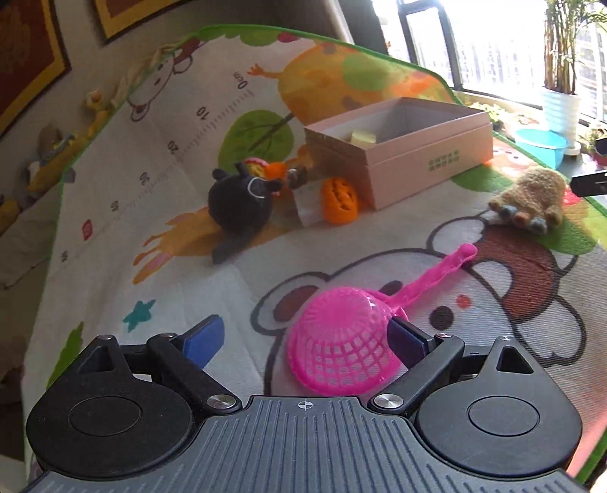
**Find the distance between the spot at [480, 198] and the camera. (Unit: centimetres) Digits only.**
25.5

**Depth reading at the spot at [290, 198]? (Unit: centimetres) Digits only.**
37.8

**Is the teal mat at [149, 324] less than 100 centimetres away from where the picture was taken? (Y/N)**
Not visible.

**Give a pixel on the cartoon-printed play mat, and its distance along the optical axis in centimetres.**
[114, 235], 52.1 centimetres

